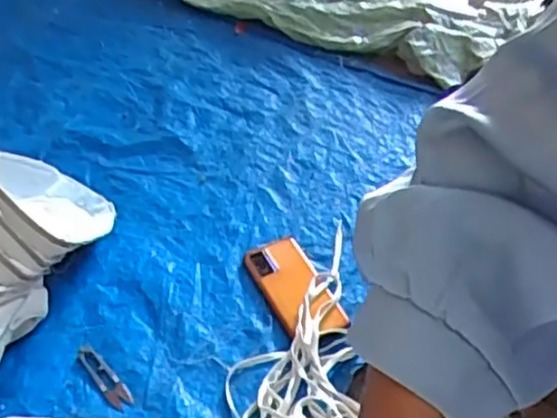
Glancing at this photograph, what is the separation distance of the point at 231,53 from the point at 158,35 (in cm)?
16.0

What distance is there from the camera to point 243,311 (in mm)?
851

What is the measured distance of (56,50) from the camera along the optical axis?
1.227m

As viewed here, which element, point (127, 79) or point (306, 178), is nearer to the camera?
point (306, 178)

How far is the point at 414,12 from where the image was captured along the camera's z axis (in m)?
1.253

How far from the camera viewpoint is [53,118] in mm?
1120

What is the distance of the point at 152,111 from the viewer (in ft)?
3.681

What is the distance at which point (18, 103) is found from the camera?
1127 millimetres

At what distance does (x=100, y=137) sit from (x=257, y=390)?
0.519 m

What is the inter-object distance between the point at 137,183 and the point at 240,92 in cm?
26.7

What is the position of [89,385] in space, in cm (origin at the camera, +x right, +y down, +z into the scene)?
(-21.7, 20.3, 77.6)

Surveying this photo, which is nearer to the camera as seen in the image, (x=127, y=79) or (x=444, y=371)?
(x=444, y=371)

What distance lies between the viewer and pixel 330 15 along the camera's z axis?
4.087ft

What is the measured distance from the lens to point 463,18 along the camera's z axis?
1.282 meters

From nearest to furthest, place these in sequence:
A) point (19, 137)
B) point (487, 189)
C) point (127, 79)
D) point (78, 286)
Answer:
point (487, 189) → point (78, 286) → point (19, 137) → point (127, 79)

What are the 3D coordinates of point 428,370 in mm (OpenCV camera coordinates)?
(62, 67, 280)

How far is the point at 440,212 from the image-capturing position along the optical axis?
0.965 feet

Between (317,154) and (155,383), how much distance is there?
1.480 feet

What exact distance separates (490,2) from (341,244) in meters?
0.684

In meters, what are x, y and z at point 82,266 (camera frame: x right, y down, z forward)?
(-0.256, 0.075, 0.888)

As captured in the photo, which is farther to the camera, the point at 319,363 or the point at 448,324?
the point at 319,363

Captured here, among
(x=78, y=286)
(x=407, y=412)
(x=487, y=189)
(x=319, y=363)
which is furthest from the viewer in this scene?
(x=78, y=286)

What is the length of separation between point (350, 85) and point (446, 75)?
16.5 cm
